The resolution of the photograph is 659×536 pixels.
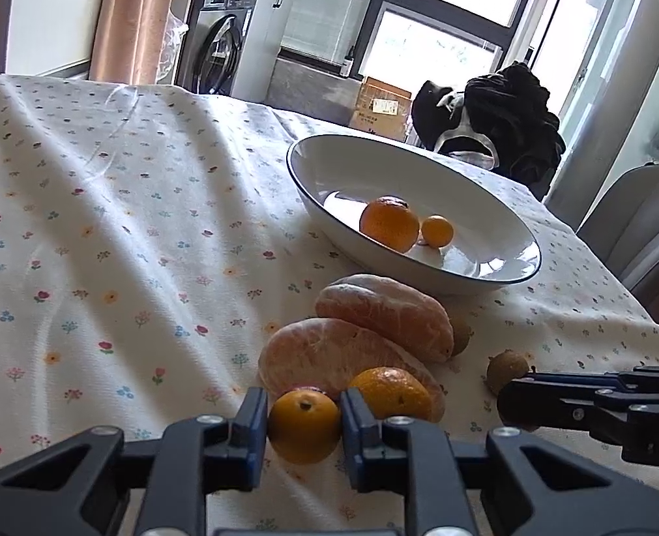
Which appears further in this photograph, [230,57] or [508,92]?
[230,57]

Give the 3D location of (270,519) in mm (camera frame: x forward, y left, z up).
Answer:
(159, 21, -91)

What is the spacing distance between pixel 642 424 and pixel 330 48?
9.672 feet

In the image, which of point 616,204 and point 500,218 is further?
point 616,204

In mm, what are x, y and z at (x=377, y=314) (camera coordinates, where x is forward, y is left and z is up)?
(236, -23, -23)

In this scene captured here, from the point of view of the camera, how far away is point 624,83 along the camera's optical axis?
112.5cm

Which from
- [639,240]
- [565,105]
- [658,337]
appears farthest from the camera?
[565,105]

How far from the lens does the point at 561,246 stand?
0.490m

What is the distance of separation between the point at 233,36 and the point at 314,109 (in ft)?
3.431

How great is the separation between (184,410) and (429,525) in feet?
0.474

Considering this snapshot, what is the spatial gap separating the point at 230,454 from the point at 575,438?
0.232 meters

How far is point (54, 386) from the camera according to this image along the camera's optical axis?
0.171 m

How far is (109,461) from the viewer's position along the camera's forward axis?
0.077 meters

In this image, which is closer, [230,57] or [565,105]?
[565,105]

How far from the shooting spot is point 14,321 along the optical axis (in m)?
0.187

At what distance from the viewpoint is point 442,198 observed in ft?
1.388

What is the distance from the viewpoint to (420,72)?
2.746m

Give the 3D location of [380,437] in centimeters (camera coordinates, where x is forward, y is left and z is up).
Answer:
(10.3, -1.2, -3.8)

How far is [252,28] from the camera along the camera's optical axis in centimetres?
208.8

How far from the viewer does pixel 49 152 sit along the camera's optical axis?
294 mm

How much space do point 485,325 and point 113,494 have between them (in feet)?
0.899

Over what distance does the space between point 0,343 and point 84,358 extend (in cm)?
4.0

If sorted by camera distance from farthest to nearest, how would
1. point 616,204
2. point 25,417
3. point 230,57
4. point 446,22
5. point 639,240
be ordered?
point 446,22 → point 230,57 → point 616,204 → point 639,240 → point 25,417
